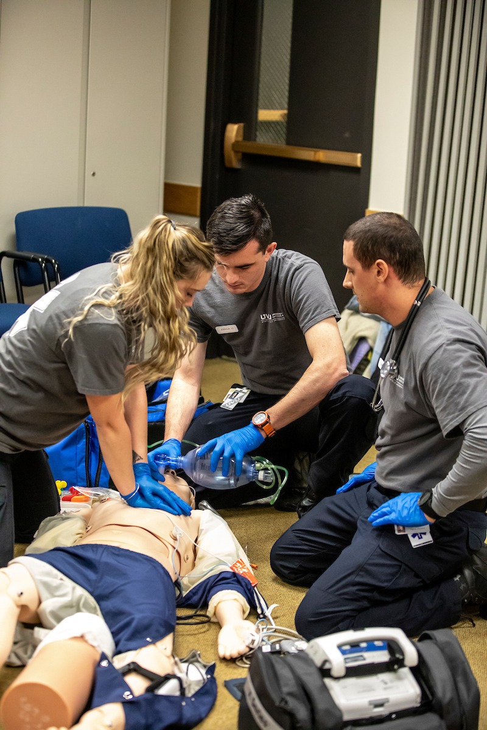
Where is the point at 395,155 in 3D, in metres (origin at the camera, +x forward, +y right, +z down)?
(3.63, 0.72, -0.99)

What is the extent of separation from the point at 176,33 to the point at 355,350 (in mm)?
2105

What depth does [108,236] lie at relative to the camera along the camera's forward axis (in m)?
3.74

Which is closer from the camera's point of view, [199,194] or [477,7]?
[477,7]

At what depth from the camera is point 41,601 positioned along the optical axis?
161 cm

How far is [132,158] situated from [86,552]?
2.70 m

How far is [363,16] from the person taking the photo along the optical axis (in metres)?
3.67

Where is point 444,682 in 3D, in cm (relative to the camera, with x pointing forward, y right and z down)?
(147, 38, 60)

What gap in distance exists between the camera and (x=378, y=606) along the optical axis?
1932 mm

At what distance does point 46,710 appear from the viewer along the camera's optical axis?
4.44ft

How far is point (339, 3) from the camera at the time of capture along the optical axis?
12.3 feet

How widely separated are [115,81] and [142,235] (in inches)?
93.0

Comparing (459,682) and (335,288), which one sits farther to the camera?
(335,288)

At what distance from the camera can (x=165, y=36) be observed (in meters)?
3.96

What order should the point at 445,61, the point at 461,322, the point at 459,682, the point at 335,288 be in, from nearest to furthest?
the point at 459,682 → the point at 461,322 → the point at 445,61 → the point at 335,288

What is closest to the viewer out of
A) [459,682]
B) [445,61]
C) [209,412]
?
[459,682]

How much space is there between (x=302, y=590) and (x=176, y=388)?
0.83 m

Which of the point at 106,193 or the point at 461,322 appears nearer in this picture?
the point at 461,322

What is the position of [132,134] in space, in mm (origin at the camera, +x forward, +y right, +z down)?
(3961, -569, -1184)

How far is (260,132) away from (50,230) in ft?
4.52

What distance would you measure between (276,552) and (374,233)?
0.95 metres

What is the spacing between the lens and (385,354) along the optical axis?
2031 millimetres

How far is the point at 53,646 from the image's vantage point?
1.45m
